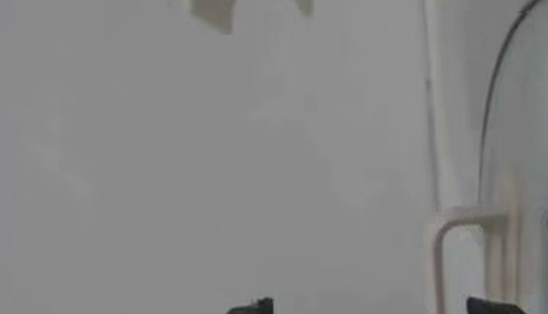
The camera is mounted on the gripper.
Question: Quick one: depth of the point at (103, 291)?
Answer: It's roughly 688 millimetres from the lens.

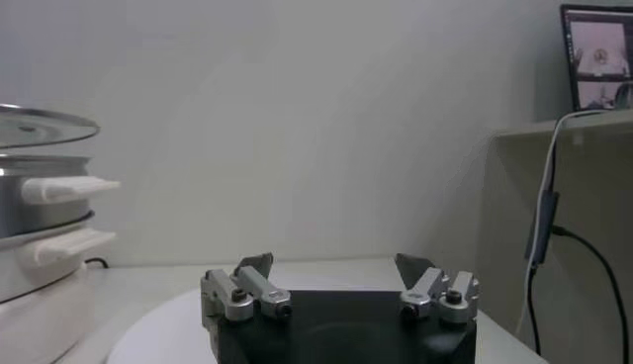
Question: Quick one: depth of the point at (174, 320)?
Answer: It's roughly 404 millimetres from the lens.

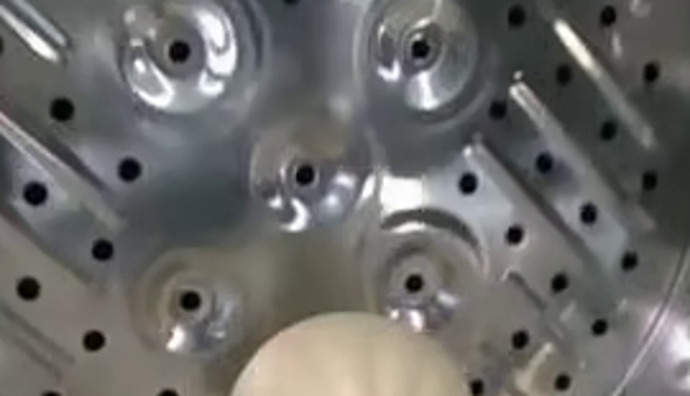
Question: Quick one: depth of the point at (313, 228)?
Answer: It's roughly 257 millimetres from the lens.

